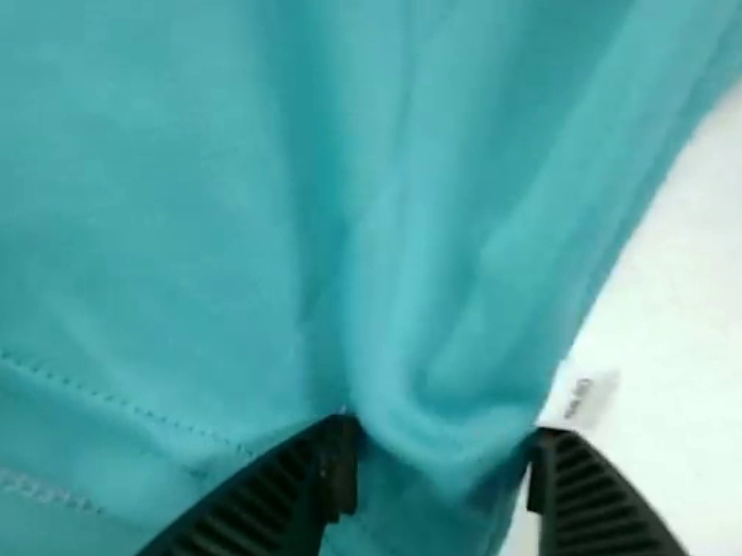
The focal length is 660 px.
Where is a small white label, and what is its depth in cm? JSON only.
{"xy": [582, 392], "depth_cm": 12.8}
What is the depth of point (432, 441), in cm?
12.4
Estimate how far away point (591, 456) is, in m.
0.112
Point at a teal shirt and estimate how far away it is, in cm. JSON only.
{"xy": [223, 221], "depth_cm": 11.4}
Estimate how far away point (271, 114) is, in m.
0.107
